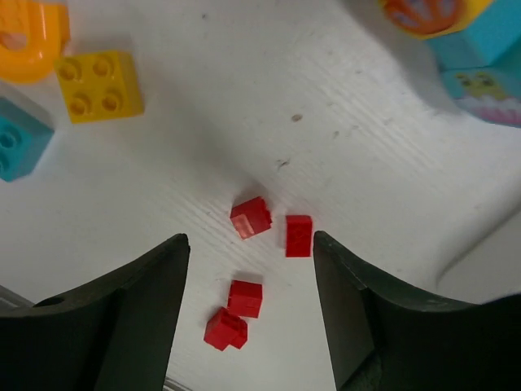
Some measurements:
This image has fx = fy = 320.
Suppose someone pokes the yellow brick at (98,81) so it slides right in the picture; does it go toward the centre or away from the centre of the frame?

toward the centre

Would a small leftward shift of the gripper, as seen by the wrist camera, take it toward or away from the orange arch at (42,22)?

toward

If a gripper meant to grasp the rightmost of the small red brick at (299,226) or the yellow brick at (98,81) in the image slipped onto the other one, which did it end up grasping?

the yellow brick

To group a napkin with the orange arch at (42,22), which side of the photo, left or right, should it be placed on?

left

